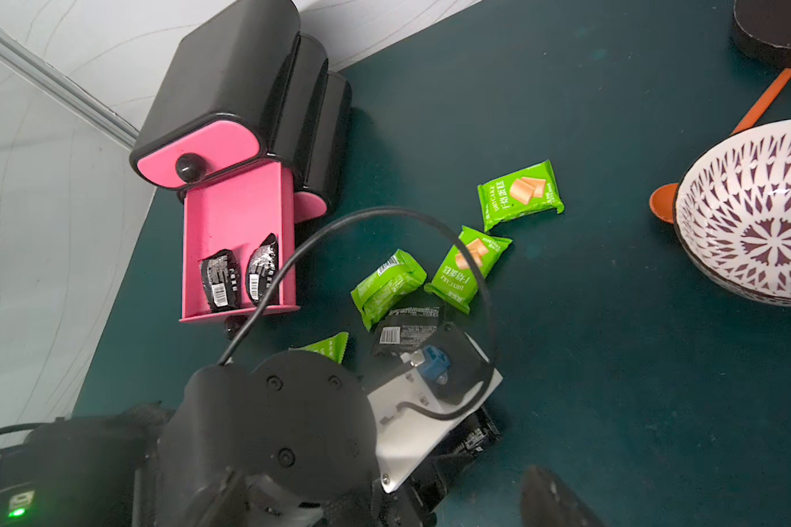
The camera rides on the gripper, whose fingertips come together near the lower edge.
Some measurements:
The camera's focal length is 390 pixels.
Query: Forward distance along the tool axis, fingertips to the black packet at 220,269?
Result: 14.2 inches
Query: State whether the black packet at 220,269 appears left or right of the gripper.
Result: Left
